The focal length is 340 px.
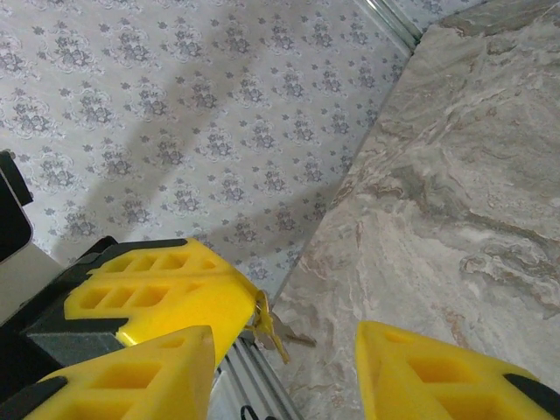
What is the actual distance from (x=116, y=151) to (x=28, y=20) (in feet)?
0.691

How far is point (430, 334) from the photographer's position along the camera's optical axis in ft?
1.223

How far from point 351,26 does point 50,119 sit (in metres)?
0.571

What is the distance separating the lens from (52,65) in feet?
1.652

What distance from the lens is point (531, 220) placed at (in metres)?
0.344

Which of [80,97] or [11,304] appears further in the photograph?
[80,97]

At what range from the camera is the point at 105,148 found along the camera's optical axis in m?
0.549

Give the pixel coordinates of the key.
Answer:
(269,328)

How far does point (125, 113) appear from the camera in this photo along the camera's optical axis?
1.813 feet

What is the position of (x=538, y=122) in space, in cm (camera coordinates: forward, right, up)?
(38.8, 29.5, 10.0)

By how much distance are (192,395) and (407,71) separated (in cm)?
71.1

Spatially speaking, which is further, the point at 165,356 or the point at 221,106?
the point at 221,106

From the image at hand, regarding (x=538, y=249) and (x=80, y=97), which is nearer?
(x=538, y=249)

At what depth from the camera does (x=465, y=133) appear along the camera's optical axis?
468mm

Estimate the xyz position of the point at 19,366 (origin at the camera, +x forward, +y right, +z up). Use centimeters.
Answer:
(11.5, -8.9, -5.3)

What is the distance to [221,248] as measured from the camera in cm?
65.6

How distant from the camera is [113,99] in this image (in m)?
0.543

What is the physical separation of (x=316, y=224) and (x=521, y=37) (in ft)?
1.496
